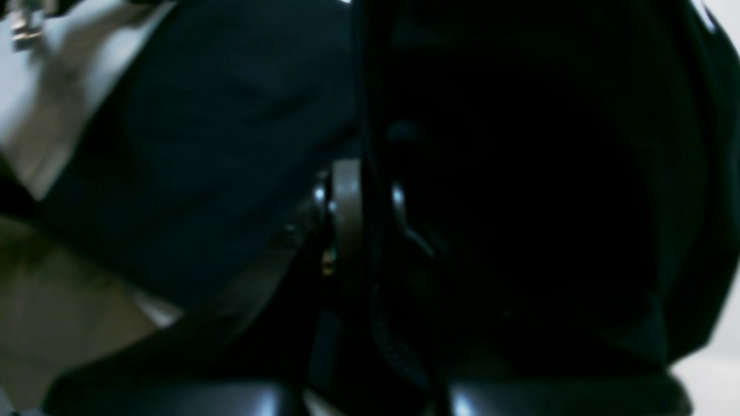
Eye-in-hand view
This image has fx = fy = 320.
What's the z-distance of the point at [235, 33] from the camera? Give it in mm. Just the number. 210
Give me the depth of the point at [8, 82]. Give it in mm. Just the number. 207
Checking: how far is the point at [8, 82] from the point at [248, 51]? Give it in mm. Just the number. 164
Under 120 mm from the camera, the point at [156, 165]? No
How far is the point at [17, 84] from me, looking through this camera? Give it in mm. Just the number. 207
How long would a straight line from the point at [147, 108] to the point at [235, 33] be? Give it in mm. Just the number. 75
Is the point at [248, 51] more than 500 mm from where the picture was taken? No
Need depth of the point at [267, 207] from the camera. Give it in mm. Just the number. 188
